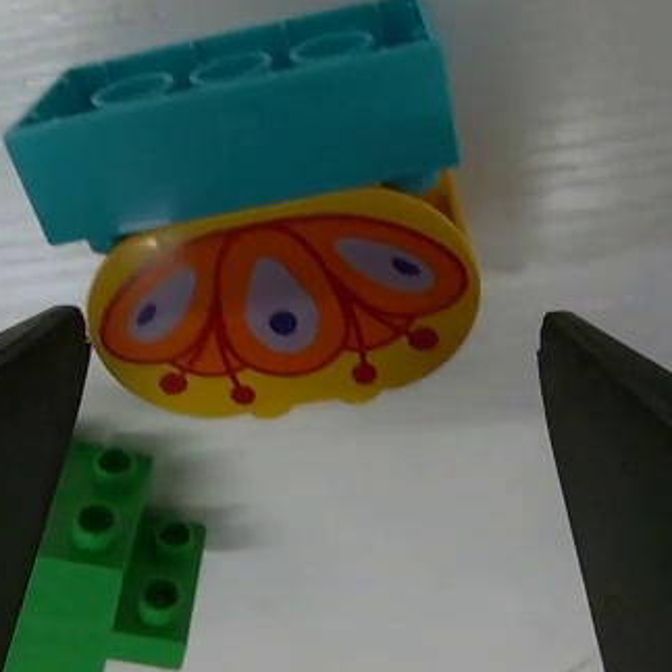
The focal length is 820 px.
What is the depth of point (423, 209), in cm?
12.1
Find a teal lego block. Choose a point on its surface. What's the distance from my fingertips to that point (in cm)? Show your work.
Where the fingertips would meet: at (308, 328), depth ≈ 14.9 cm
Teal lego block: at (325, 102), depth ≈ 11.3 cm
Forward = object depth - fingertip depth = 11.3 - 14.9 = -3.6 cm
Right of the fingertips ≈ 0.4 cm
Down from the fingertips ≈ -3.6 cm
Straight-line distance = √(forward² + right² + down²) = √((-3.6)² + 0.4² + (-3.6)²) = 5.1 cm
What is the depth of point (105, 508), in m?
0.165
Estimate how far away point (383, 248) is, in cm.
12.4
